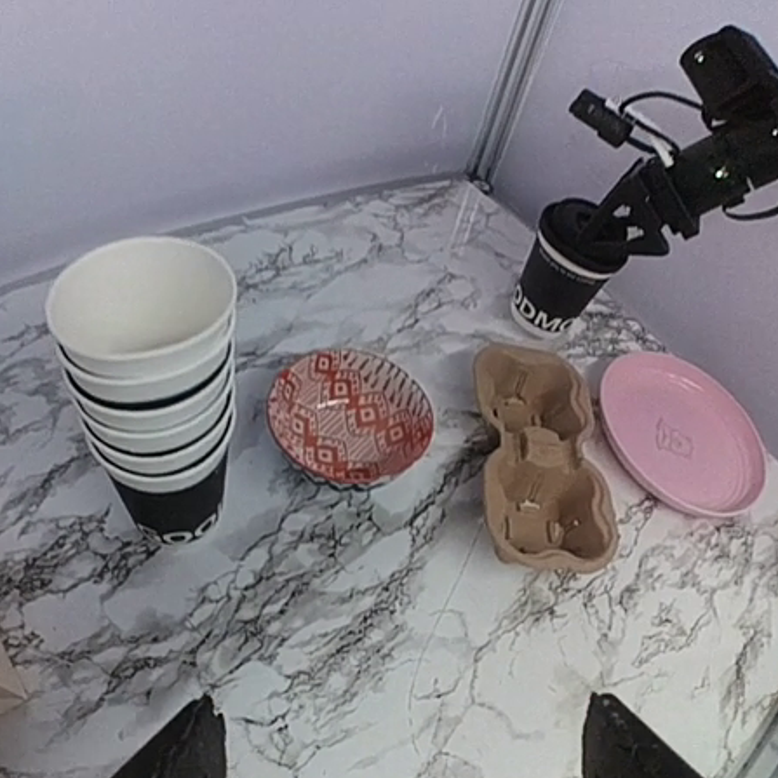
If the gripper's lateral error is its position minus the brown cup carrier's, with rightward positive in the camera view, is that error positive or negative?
Negative
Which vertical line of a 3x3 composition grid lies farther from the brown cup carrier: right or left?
Left
